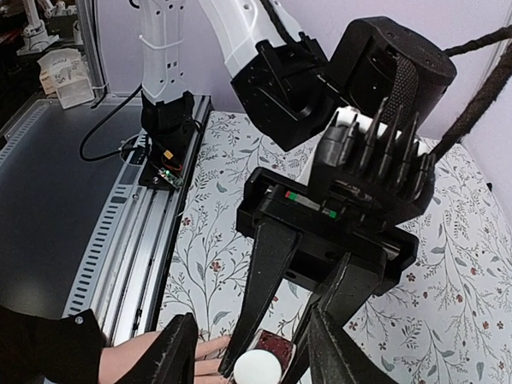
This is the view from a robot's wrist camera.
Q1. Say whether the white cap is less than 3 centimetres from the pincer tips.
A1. Yes.

